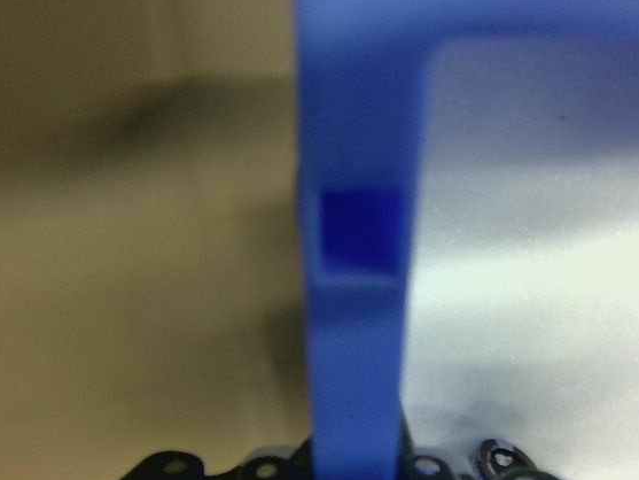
Q: How much distance separates the camera from the spot at x=96, y=147? Give it in centimetres. No need to be exact. Number only.
A: 23
Q: How much distance separates the camera from the spot at x=282, y=331? Give it in centimetres. No need to be exact. Number only.
A: 27
Q: How much distance separates the camera from the spot at x=204, y=173? Give it in centimetres. No need to be exact. Number only.
A: 24
Q: How much distance separates the camera from the spot at x=244, y=360? Give it in centimetres. No need to be exact. Number only.
A: 28
